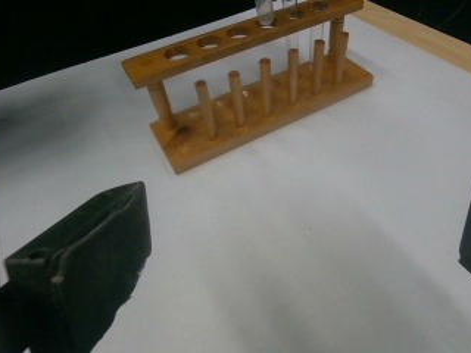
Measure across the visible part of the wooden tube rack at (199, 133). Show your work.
Real span ≈ 21.3 cm
Edge pixels: (158, 114), (341, 31)
Span in the image = √((341 - 158)² + (114 - 31)²) = 201 px
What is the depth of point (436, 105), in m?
0.342
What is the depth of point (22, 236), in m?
0.259
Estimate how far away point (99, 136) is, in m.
0.335
